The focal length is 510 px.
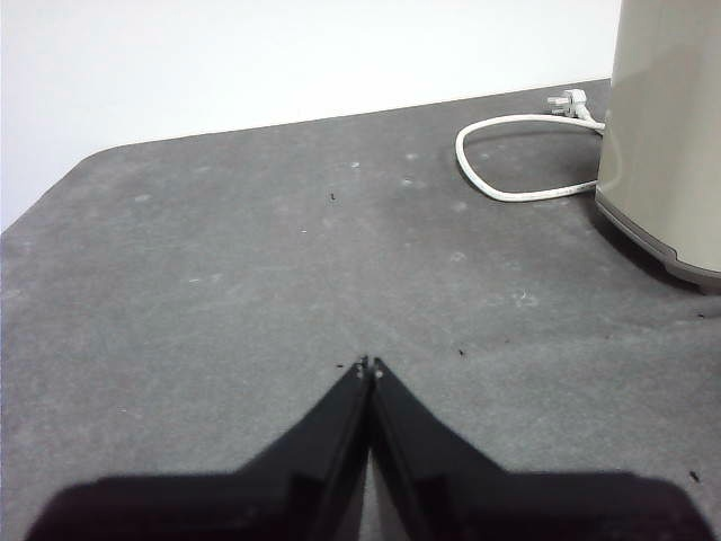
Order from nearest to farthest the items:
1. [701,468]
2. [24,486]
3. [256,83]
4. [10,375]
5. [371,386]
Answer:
[371,386] < [701,468] < [24,486] < [10,375] < [256,83]

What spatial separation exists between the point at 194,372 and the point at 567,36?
690 millimetres

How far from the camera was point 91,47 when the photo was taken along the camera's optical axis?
2.210ft

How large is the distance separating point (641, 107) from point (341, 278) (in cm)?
22.9

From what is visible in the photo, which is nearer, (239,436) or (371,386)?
(371,386)

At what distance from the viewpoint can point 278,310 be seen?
14.30 inches

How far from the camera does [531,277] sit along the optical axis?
36.2 cm

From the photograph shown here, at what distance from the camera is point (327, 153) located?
624 mm

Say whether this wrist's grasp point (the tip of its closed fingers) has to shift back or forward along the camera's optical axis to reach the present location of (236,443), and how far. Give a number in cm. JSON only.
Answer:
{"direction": "forward", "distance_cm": 13.7}

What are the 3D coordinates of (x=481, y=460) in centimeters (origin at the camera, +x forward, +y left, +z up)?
(8.2, -1.8, -3.0)

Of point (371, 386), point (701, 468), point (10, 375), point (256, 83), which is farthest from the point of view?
point (256, 83)

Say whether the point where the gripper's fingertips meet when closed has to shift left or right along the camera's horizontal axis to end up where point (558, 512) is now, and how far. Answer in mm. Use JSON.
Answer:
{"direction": "right", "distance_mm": 19}

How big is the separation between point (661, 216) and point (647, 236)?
0.02 m

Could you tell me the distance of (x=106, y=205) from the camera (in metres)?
0.56

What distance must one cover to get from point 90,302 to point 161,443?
177 mm

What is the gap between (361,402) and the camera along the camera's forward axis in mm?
105

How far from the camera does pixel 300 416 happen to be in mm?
281

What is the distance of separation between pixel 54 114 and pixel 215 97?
0.726 feet

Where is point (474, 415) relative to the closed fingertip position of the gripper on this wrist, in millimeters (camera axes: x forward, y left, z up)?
(134, -55, -48)

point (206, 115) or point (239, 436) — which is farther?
point (206, 115)

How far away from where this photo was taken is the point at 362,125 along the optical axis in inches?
27.61

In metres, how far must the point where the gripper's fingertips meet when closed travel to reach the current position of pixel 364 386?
0.02

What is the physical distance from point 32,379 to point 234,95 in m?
0.50

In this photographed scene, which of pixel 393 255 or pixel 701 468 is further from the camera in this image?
pixel 393 255

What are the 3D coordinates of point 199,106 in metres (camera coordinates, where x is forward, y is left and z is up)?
(0.725, 0.239, 0.232)

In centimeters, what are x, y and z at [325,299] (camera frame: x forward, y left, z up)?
(36.9, 3.2, -2.0)

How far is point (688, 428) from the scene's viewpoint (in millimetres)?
245
